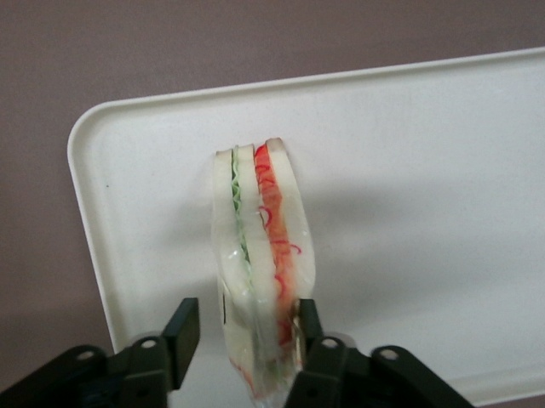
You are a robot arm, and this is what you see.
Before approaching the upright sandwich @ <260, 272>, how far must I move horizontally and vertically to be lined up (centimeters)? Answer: 0.5 cm right and 2.6 cm up to line up with the upright sandwich @ <260, 272>.
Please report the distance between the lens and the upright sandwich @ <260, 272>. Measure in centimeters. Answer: Approximately 14.9 cm.
